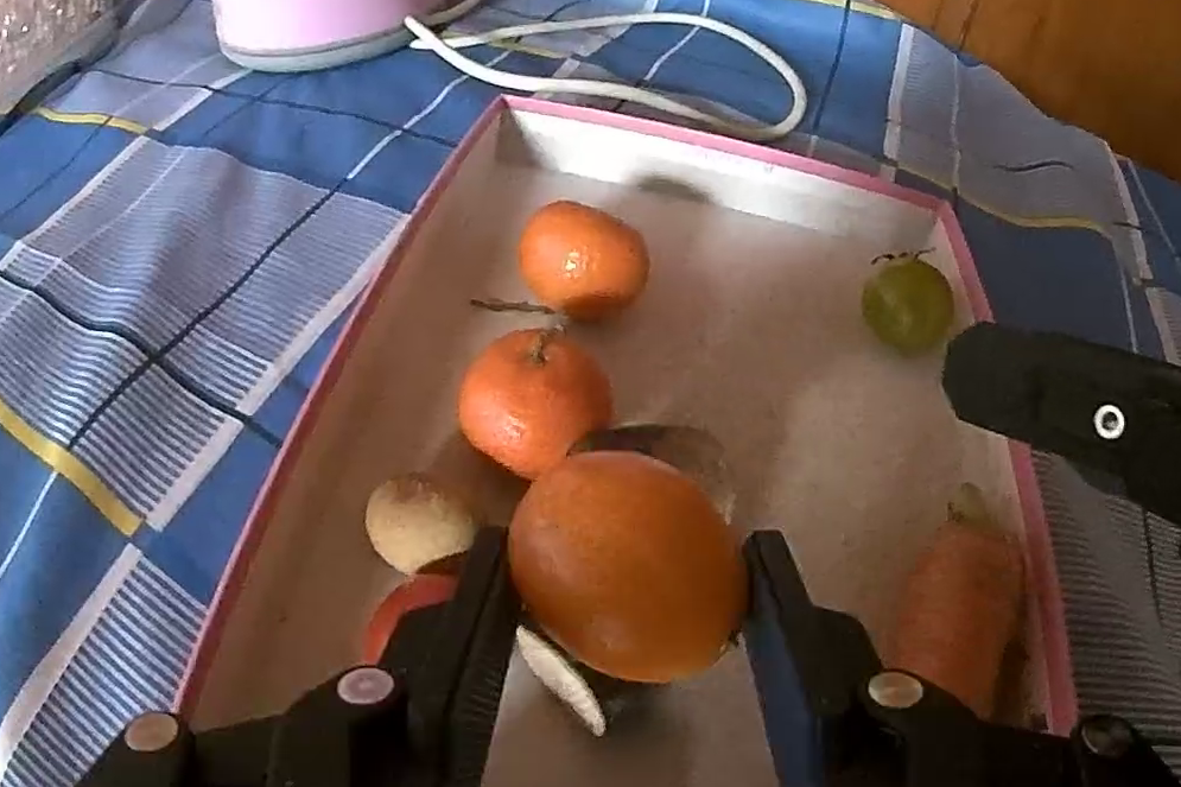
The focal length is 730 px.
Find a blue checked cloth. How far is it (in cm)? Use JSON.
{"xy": [36, 346], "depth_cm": 19.9}
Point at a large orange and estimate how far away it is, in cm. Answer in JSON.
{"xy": [622, 559], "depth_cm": 9.9}
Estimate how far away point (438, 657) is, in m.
0.08
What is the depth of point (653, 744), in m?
0.15
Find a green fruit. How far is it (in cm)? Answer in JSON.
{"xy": [906, 297], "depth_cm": 23.3}
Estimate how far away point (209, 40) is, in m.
0.38
